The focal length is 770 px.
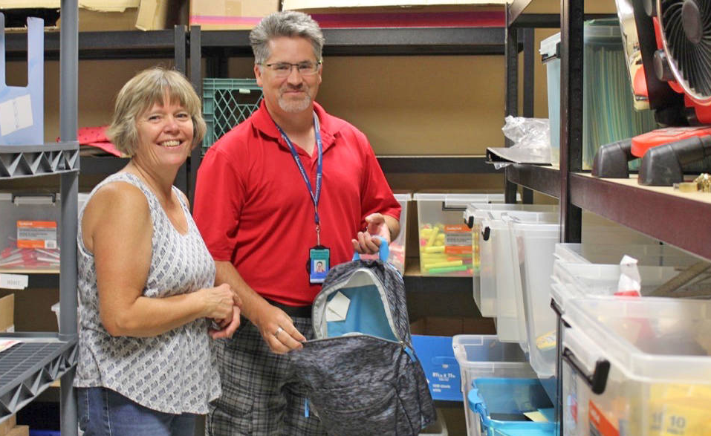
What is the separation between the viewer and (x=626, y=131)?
5.46 ft

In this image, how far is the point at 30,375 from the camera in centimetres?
149

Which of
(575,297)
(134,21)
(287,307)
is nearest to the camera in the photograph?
(575,297)

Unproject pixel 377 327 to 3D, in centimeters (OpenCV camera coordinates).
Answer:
(6, 33, 229)

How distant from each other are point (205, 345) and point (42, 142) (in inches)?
25.7

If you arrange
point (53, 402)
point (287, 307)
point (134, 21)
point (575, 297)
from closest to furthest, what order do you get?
point (575, 297)
point (287, 307)
point (134, 21)
point (53, 402)

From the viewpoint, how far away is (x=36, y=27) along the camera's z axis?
1628mm

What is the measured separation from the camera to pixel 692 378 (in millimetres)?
736

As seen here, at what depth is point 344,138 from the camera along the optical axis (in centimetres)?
246

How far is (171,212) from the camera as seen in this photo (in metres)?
1.93

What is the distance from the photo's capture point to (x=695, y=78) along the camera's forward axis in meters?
1.12

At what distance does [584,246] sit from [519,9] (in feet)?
3.57

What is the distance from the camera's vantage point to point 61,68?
167cm

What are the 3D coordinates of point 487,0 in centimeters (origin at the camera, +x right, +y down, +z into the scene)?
(51, -85, 299)

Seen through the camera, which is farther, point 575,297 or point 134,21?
point 134,21

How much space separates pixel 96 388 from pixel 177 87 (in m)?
0.75

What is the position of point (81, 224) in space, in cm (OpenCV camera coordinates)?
(-62, 2, 174)

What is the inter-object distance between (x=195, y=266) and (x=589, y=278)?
1.00 m

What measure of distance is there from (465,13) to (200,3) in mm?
1065

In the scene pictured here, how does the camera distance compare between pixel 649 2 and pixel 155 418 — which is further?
pixel 155 418

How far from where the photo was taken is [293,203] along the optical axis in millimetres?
2253

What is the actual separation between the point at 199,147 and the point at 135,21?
0.58 m

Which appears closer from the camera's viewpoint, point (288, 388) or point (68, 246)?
point (68, 246)
